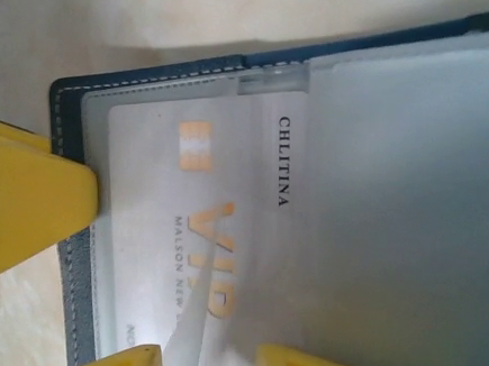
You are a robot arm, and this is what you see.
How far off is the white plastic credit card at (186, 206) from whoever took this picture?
10.4 centimeters
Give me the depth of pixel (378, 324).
8.3 centimeters
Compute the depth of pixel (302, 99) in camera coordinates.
8.7 centimeters
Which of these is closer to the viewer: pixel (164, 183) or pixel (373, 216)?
Pixel (373, 216)
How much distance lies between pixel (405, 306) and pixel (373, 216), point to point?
1.7 centimeters
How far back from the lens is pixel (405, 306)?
8.0 centimeters
